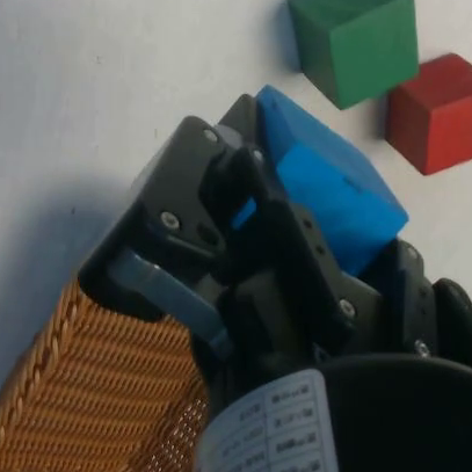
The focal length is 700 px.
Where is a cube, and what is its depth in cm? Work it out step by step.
Pixel: (443, 113)
Edge pixels: (425, 64), (462, 161)
Size in the image = sqrt((462 - 425)^2 + (161 - 64)^2) = 104 px
Real size ≈ 6.6 cm
Distance from the camera = focal length * real size / size in the image = 700 * 6.6 / 104 = 44.4 cm
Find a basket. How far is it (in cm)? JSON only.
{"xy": [82, 449], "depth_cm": 55.8}
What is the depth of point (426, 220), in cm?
55.1
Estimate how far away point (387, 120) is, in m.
0.468
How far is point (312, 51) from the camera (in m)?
0.390
